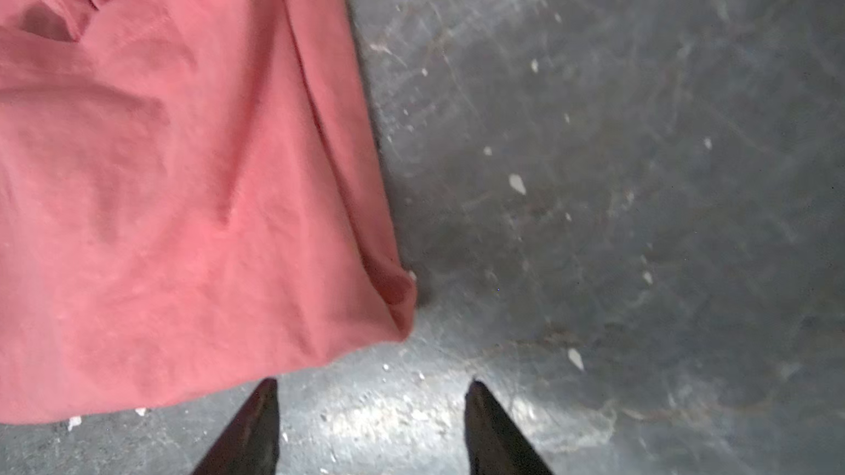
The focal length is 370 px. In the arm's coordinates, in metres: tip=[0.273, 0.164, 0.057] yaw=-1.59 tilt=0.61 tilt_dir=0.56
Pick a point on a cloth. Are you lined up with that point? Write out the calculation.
Cloth: at (184, 257)
Going straight down, the gripper lands at: (408, 340)
Offset right in the picture ≈ -0.089 m
Offset up in the picture ≈ 0.025 m
Picture right, in the arm's axes = (cos(yaw), sin(yaw)) = (cos(-1.59), sin(-1.59)) = (-0.019, -1.000)
Picture up, in the arm's axes = (-sin(yaw), cos(yaw)) = (1.000, -0.019)
Move = offset right × picture right + offset up × picture up = -0.089 × (-0.019, -1.000) + 0.025 × (1.000, -0.019) = (0.027, 0.089) m
Target = tip + move = (0.273, 0.164) + (0.027, 0.089) = (0.300, 0.253) m
Distance to move = √(0.027² + 0.089²) = 0.093 m
Lined up (within 0.02 m)? 0.093 ≥ 0.02, so no
